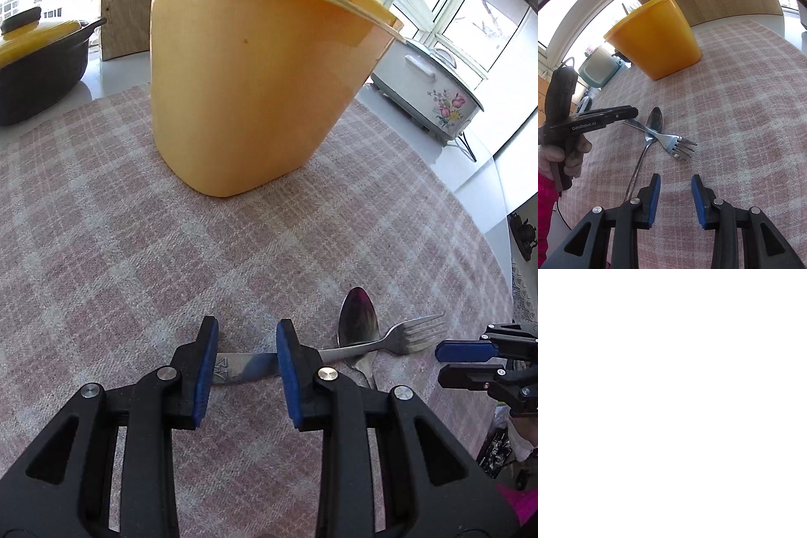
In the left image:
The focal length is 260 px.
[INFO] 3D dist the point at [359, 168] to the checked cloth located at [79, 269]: 10 inches
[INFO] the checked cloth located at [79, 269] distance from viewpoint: 4 inches
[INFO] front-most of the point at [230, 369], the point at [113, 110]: The point at [230, 369]
